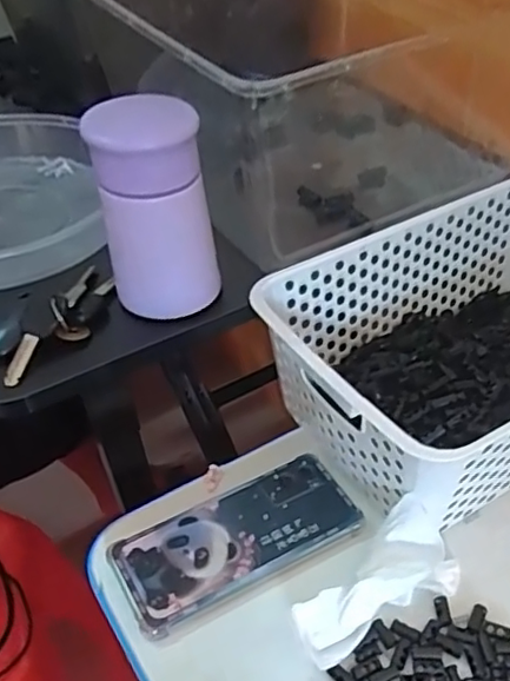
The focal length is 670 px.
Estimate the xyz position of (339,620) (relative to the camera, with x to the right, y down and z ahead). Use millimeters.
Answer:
(51, 168, 380)

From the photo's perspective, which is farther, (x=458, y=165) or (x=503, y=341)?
(x=458, y=165)

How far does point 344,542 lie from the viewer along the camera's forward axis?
44.5 centimetres

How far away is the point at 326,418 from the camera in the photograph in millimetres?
459

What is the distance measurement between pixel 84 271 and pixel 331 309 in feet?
0.63

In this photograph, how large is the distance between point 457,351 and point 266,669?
0.921 ft

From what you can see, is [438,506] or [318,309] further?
[318,309]

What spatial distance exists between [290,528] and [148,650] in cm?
12.1

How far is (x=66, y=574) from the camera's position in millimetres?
833

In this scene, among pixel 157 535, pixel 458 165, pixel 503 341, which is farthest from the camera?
pixel 458 165

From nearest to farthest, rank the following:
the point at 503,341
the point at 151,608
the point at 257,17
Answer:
1. the point at 151,608
2. the point at 503,341
3. the point at 257,17

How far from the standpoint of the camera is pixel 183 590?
1.370 feet

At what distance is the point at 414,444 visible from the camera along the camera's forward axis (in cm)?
37.0

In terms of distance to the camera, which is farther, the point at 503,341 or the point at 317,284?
the point at 503,341

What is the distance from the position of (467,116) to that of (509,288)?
176 mm

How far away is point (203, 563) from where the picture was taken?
0.43 m

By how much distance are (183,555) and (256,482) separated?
0.08m

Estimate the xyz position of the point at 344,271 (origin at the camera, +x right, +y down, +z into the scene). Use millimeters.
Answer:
(71, -51, 536)

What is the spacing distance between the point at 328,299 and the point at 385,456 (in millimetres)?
167

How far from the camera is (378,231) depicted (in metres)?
0.55

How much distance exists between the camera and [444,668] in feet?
1.21

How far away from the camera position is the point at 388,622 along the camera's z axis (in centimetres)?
39.3

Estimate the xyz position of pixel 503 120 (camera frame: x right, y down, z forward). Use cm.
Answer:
(24.2, -20.8, 67.7)
